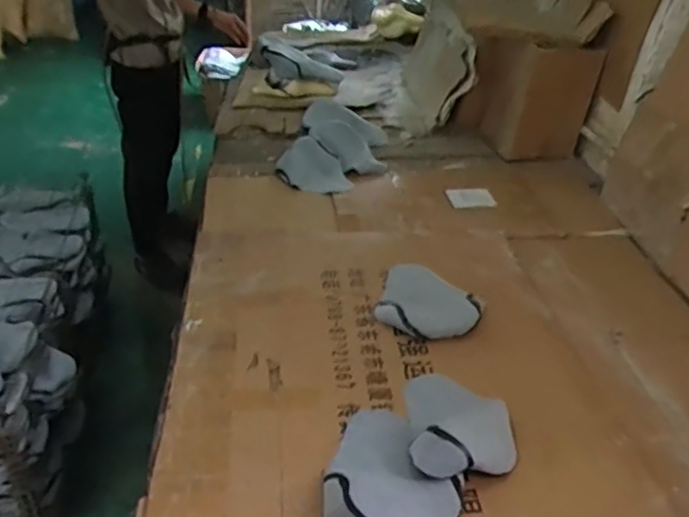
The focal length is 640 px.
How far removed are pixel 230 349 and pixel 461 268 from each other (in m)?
0.604

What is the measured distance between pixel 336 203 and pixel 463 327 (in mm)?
628

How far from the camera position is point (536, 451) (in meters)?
1.056

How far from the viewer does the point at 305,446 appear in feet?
3.437

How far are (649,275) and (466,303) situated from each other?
544mm

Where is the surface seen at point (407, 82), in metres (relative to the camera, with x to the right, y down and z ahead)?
(0.238, -0.662, 2.398)

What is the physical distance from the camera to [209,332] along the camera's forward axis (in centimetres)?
133.5

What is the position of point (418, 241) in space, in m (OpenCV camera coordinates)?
(0.190, -0.043, 1.629)

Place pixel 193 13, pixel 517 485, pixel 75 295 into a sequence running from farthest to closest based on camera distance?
pixel 193 13 → pixel 75 295 → pixel 517 485

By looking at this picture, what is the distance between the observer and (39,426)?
1.689 m

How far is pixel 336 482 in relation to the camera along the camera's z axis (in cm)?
97.4

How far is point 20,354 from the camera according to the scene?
65.09 inches

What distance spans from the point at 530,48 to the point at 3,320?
1703 mm

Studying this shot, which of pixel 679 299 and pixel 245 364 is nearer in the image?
pixel 245 364

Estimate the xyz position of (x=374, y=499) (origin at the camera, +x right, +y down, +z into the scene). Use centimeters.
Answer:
(4.2, 34.3, 90.8)

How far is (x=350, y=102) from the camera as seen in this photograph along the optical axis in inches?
89.70

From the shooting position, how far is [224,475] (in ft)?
3.357

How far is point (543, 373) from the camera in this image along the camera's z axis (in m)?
1.217

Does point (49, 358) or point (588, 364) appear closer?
point (588, 364)

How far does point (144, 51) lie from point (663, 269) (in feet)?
5.975

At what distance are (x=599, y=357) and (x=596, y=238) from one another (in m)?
0.481

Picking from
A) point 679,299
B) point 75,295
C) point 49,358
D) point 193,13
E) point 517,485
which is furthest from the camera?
point 193,13
